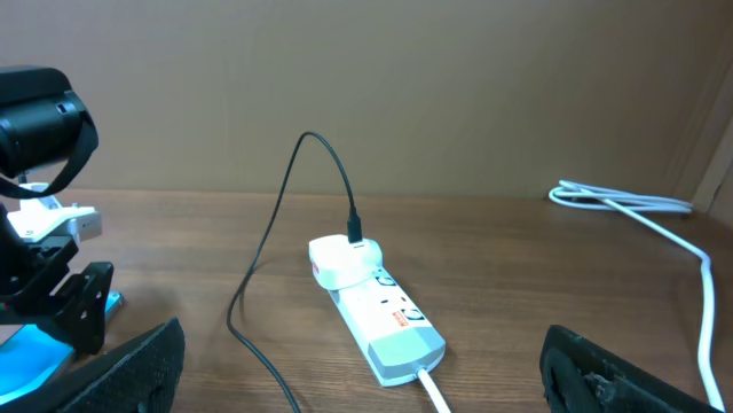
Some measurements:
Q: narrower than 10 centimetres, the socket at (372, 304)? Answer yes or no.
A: Yes.
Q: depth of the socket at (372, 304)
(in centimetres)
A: 35.0
